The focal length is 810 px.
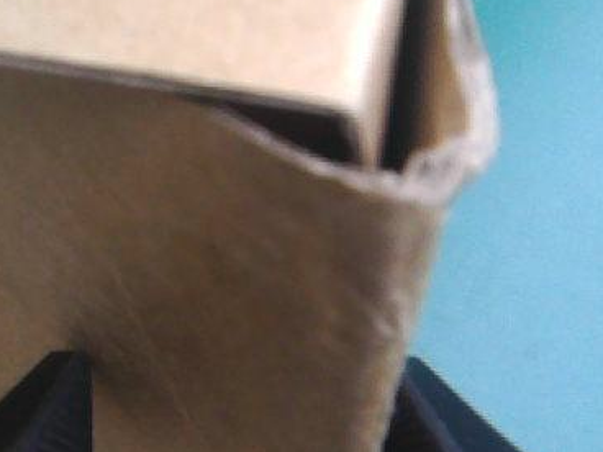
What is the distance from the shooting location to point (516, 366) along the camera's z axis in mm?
256

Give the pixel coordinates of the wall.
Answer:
(243, 287)

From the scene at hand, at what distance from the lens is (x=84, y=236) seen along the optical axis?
0.319ft

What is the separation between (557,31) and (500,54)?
2.4 centimetres

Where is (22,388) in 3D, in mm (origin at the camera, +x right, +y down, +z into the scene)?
(-35, 21, 101)

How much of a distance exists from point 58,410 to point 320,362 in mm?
34

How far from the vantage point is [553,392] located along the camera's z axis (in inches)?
9.95

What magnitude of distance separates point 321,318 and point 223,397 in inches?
1.15

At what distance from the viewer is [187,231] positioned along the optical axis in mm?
86

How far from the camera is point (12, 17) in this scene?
7.4 cm

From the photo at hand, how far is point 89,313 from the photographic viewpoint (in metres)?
0.111

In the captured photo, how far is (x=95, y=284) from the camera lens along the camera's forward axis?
0.104m

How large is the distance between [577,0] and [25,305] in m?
0.268

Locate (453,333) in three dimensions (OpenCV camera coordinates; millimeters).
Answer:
(47, 33, 261)

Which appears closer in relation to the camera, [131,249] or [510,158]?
[131,249]

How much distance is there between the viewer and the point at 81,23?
7.4 cm

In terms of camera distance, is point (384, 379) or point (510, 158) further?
point (510, 158)
